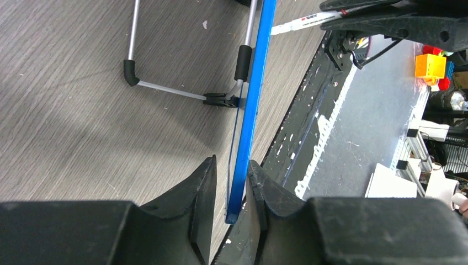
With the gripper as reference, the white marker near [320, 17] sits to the right.
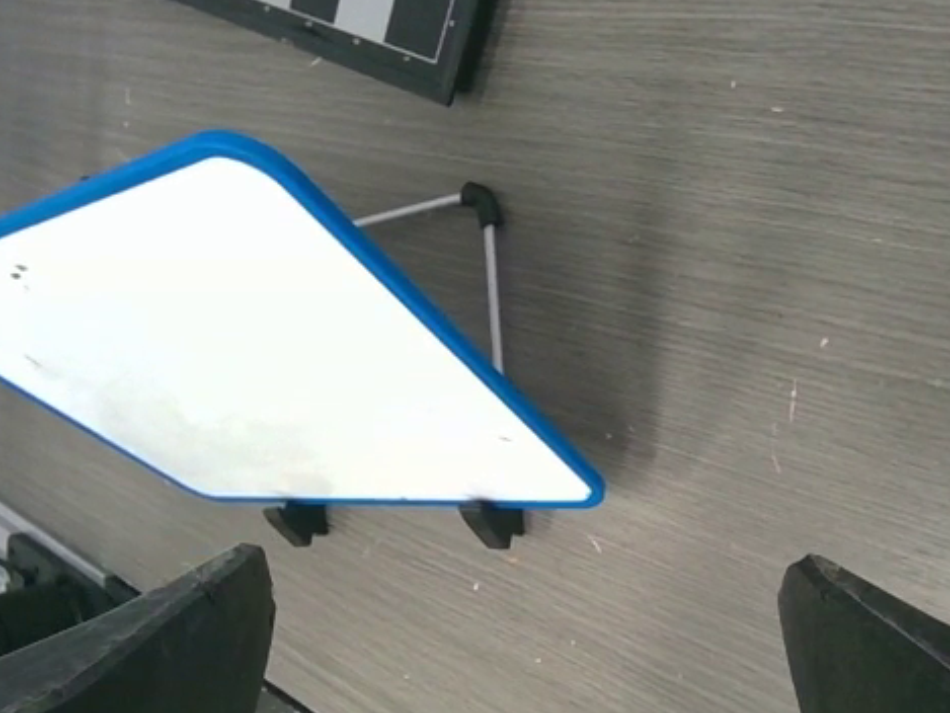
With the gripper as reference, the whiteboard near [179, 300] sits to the left.
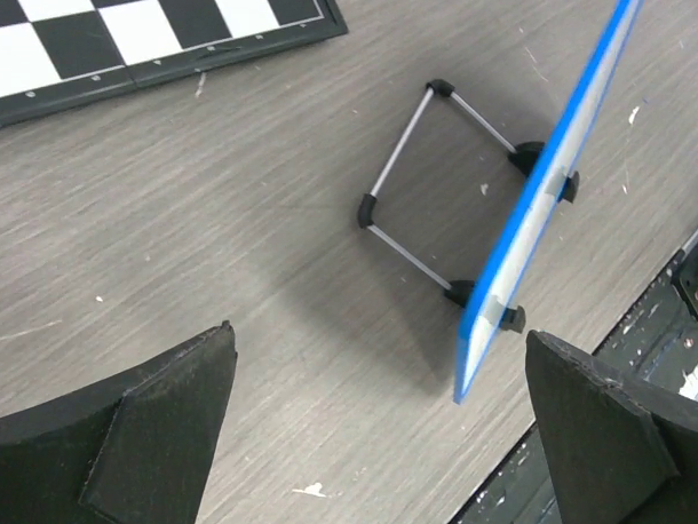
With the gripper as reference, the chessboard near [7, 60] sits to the left.
